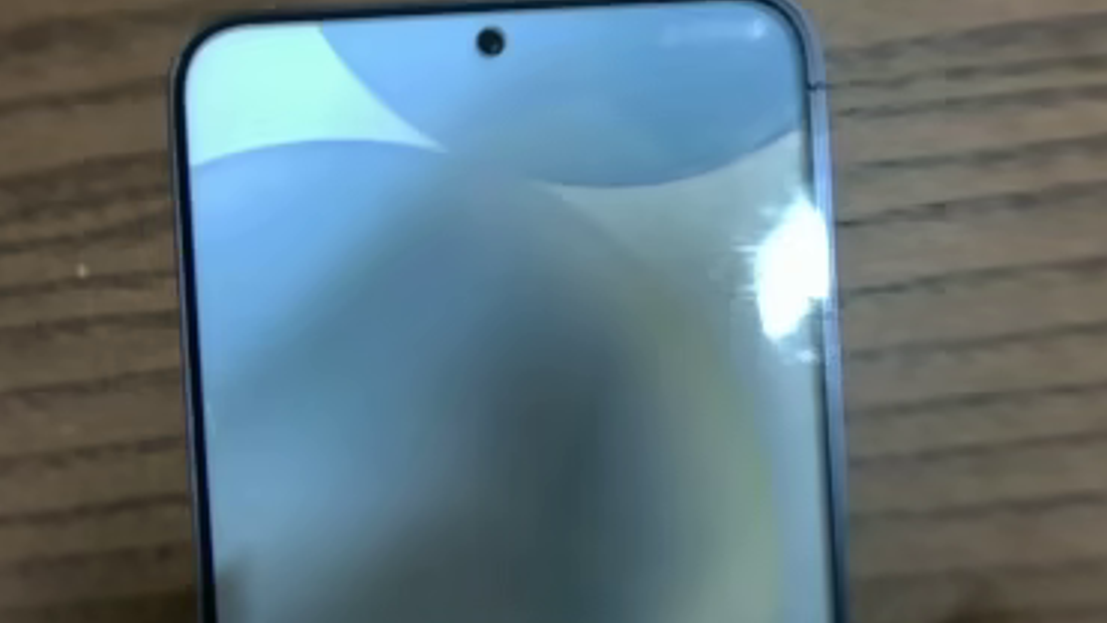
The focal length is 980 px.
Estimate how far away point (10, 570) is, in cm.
11.9
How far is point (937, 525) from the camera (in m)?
0.12
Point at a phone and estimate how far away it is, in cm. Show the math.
Pixel: (501, 187)
Edges: (192, 468), (838, 436)
Apparent size = sqrt((838 - 192)^2 + (468 - 436)^2) = 647 px
True size ≈ 8.0 cm
Distance from the camera = focal length * true size / apparent size = 980 * 8.0 / 647 = 12.1 cm
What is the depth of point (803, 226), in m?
0.12
